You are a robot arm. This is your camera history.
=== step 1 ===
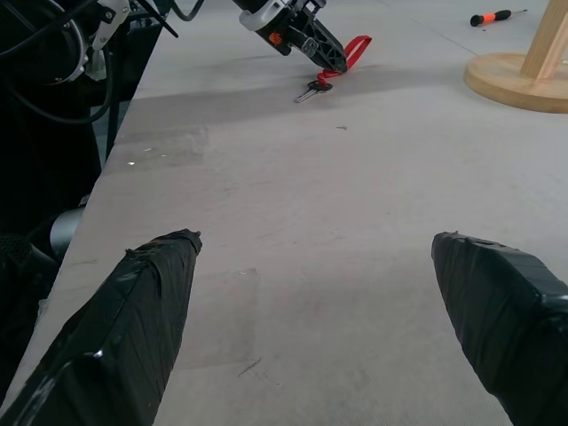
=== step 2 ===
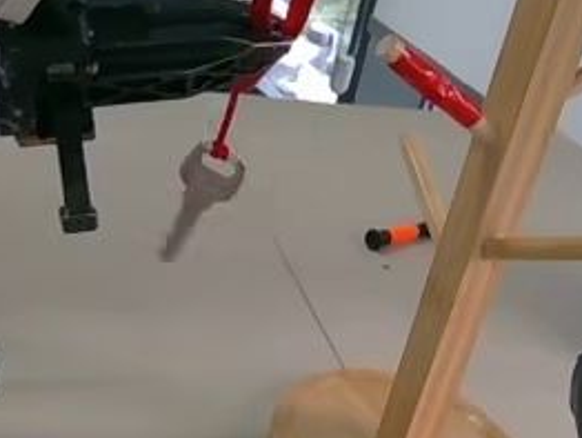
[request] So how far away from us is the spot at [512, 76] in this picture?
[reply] 33.0 cm.
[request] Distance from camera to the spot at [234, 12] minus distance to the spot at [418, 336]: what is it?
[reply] -5.9 cm.
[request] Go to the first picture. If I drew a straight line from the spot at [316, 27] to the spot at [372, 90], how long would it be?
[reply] 7.9 cm.
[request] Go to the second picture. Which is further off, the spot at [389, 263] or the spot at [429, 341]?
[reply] The spot at [389, 263].
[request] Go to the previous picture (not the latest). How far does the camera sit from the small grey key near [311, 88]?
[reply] 35.1 cm.
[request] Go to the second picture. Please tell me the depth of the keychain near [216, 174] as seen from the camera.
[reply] 36.7 cm.
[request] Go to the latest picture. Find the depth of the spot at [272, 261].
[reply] 57.4 cm.
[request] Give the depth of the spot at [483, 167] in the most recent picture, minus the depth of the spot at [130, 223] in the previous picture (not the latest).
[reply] 12.2 cm.
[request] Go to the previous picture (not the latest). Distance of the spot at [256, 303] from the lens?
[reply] 16.9 cm.
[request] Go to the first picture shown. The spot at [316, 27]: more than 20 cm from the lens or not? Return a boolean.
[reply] True
